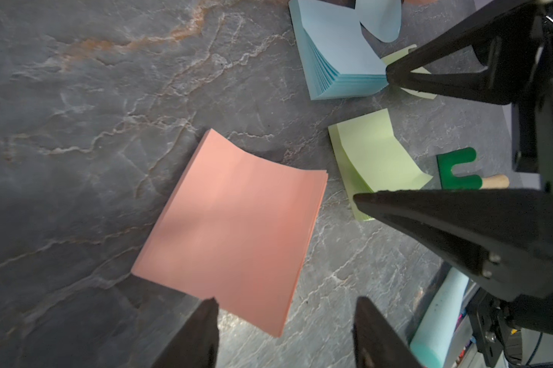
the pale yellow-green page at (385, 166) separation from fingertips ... 6.0 in
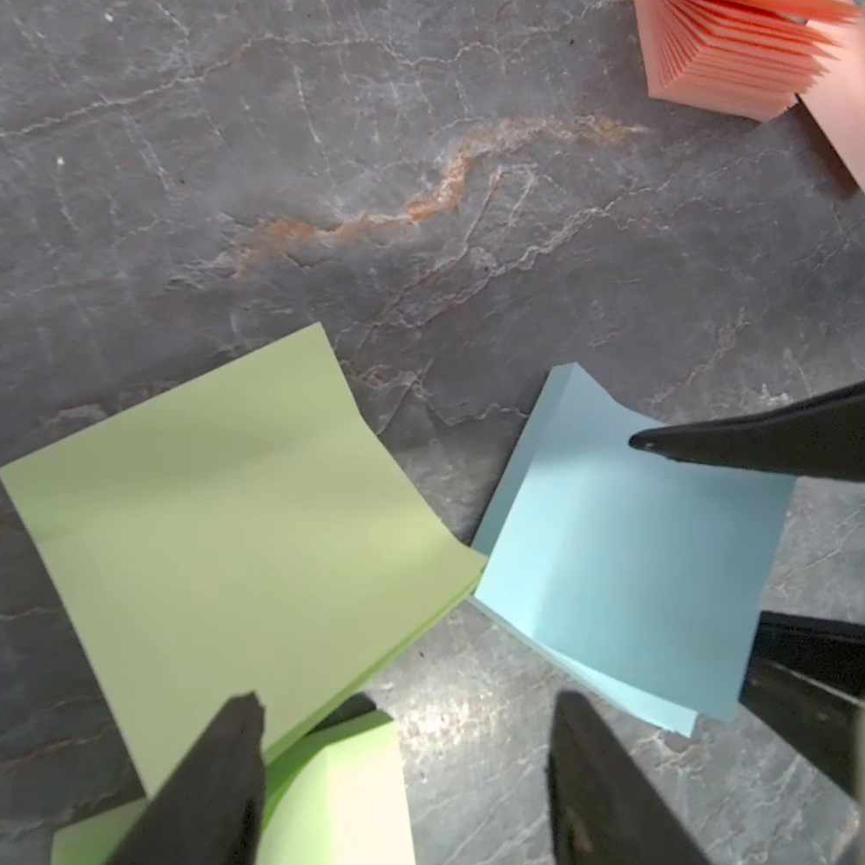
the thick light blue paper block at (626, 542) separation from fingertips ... 3.5 in
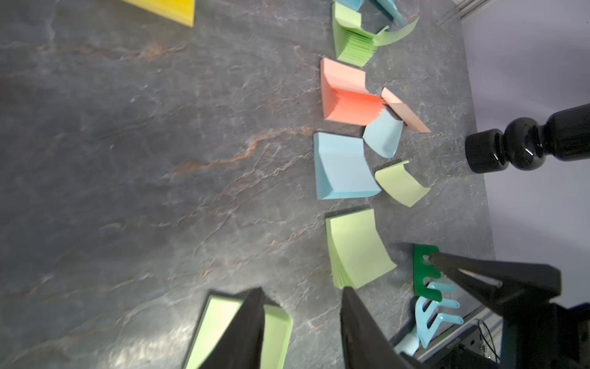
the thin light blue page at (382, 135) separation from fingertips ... 11.3 in
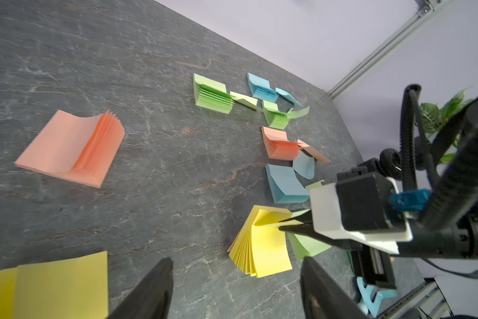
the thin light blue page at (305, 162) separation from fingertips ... 16.7 in
